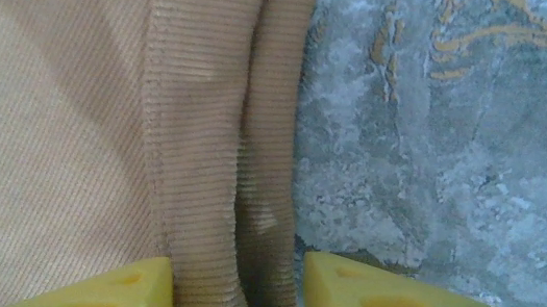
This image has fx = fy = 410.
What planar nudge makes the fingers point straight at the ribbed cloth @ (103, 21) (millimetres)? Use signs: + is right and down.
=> [-34, -51]
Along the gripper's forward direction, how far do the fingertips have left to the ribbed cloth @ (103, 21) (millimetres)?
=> 35
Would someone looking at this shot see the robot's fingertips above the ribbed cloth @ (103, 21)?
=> no
